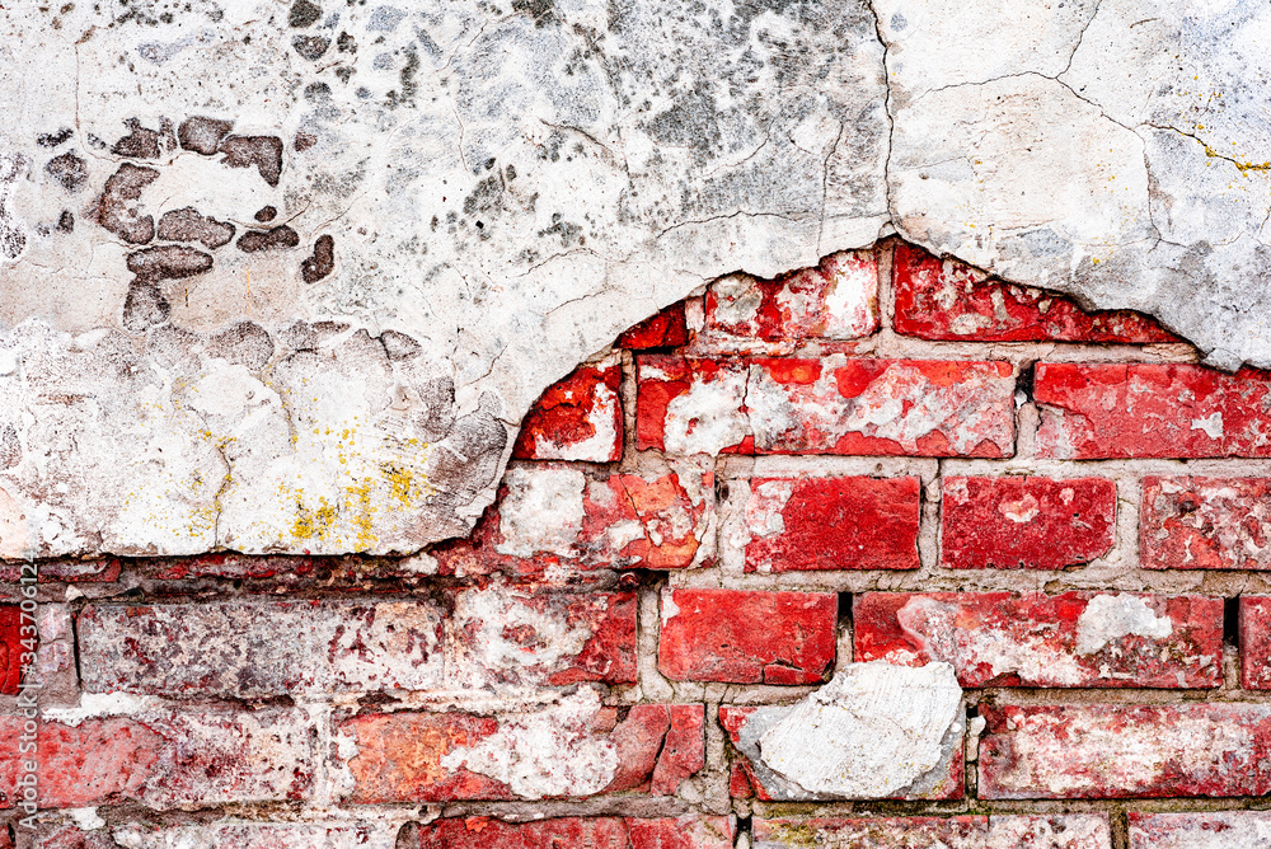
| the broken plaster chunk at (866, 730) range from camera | 70.0 cm |
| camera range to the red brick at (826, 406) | 69.4 cm |
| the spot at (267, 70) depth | 66.1 cm |
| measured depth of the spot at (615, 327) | 67.8 cm |
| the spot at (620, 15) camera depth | 66.2 cm |
